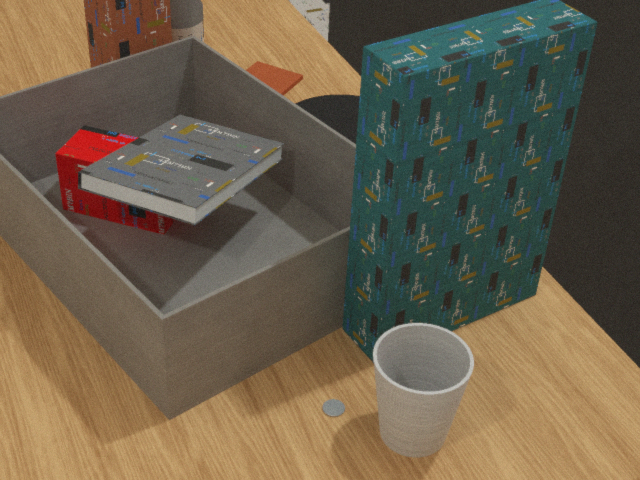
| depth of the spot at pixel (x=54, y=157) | 117.5 cm |
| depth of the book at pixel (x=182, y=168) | 101.4 cm |
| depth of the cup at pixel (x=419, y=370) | 90.2 cm |
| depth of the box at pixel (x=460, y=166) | 87.4 cm |
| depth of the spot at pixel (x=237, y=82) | 117.6 cm |
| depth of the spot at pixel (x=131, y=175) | 98.7 cm |
